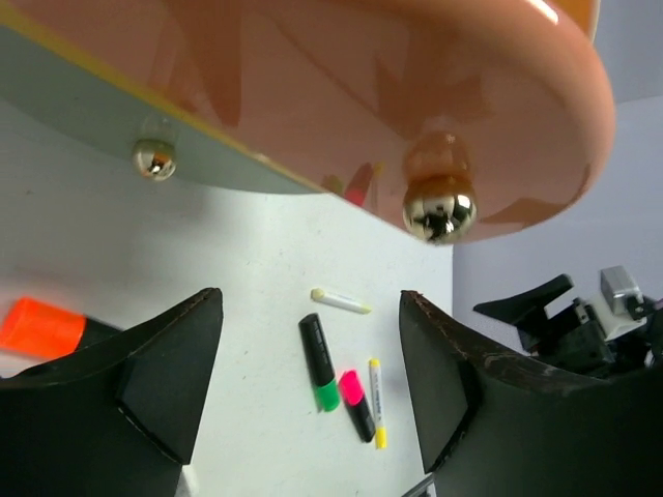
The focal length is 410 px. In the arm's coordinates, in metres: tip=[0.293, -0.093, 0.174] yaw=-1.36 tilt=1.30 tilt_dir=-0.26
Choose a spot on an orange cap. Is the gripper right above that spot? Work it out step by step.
Orange cap: at (42, 330)
Spot straight below the gripper: (75, 302)
Gap right in the picture ≈ -0.022 m
Gap up in the picture ≈ -0.015 m
Picture right, in the arm's axes = (cos(yaw), sin(yaw)) = (cos(-1.36), sin(-1.36)) = (0.209, -0.978)
Picture up, in the arm's axes = (-sin(yaw), cos(yaw)) = (0.978, 0.209)
Move = gap right * picture right + gap up * picture up = -0.022 * (0.209, -0.978) + (-0.015) * (0.978, 0.209) = (-0.019, 0.018) m
Goal = tip + move = (0.293, -0.093) + (-0.019, 0.018) = (0.274, -0.075) m
Distance to move = sqrt((-0.019)^2 + 0.018^2) = 0.026 m
Lined up (within 0.02 m)? 0.026 >= 0.02, so no
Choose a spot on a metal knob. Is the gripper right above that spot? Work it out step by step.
Metal knob: at (152, 155)
Spot straight below the gripper: (75, 302)
Gap right in the picture ≈ -0.001 m
Gap up in the picture ≈ 0.075 m
Picture right, in the arm's axes = (cos(yaw), sin(yaw)) = (cos(-1.36), sin(-1.36)) = (0.209, -0.978)
Picture up, in the arm's axes = (-sin(yaw), cos(yaw)) = (0.978, 0.209)
Move = gap right * picture right + gap up * picture up = -0.001 * (0.209, -0.978) + 0.075 * (0.978, 0.209) = (0.073, 0.017) m
Goal = tip + move = (0.293, -0.093) + (0.073, 0.017) = (0.366, -0.076) m
Distance to move = sqrt(0.073^2 + 0.017^2) = 0.075 m
Lined up (within 0.02 m)? 0.075 >= 0.02, so no
